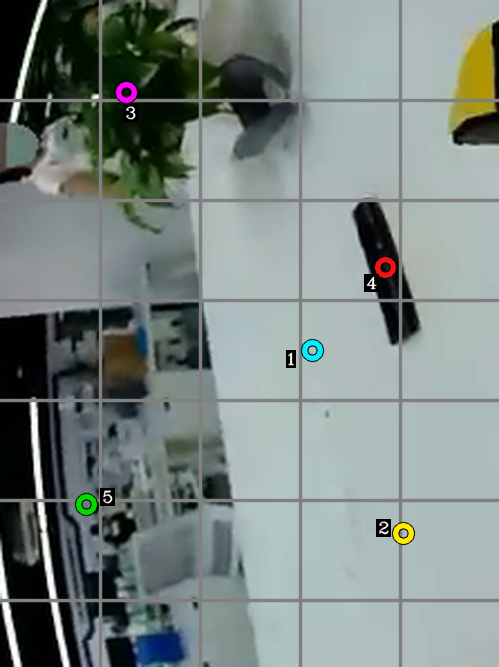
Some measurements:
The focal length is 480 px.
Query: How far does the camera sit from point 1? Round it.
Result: Roughly 0.62 m.
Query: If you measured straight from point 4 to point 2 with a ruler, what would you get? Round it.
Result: Roughly 0.26 m.
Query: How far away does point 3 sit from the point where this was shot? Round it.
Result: Roughly 0.61 m.
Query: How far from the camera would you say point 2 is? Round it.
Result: Roughly 0.43 m.
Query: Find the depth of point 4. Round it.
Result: Roughly 0.44 m.
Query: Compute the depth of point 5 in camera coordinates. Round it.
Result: Roughly 4.16 m.
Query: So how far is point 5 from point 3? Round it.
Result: Roughly 4.31 m.
